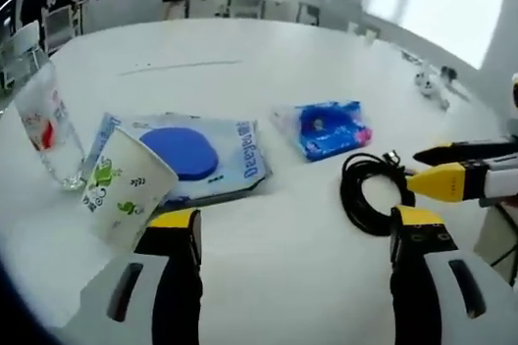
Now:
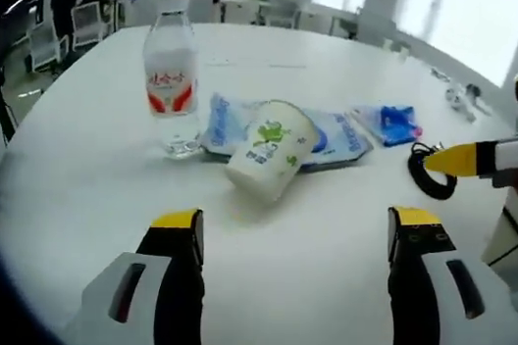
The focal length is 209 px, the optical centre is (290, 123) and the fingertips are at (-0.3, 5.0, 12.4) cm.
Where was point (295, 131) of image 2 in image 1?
[129, 171]
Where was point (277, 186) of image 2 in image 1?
[116, 236]
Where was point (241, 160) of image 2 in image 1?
[82, 204]
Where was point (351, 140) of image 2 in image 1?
[248, 162]
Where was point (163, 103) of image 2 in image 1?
[36, 142]
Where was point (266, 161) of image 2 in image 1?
[96, 208]
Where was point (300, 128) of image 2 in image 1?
[136, 167]
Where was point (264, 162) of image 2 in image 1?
[94, 210]
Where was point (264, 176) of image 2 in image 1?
[98, 226]
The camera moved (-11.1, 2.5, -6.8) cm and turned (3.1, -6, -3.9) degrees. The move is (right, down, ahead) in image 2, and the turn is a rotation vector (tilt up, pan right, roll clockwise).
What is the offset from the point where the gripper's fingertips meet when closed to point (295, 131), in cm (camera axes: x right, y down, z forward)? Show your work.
Same point in image 1: (129, 171)
Lens distortion: too large to triangulate
Estimated depth ≈ 19.1 cm
Right of the camera = (x - centre x) × depth / focal length = (295 - 290) × 19.1 / 209 = 0.5 cm
Down from the camera = (y - centre y) × depth / focal length = (131 - 123) × 19.1 / 209 = 0.7 cm
From the fingertips = (right, down, depth) - fingertips = (0.5, 0.7, 19.1) - (-0.3, 5.0, 12.4) = (0.8, -4.3, 6.7) cm
Between the fingers? no
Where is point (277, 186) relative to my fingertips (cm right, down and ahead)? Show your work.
Same point in image 1: (116, 236)
Lens distortion: too large to triangulate
Estimated depth ≈ 17.1 cm
Right of the camera ≈ -1.1 cm
Down from the camera ≈ 5.4 cm
From the fingertips = (right, down, depth) - fingertips = (-1.1, 5.4, 17.1) - (-0.3, 5.0, 12.4) = (-0.8, 0.4, 4.7) cm
Between the fingers? no
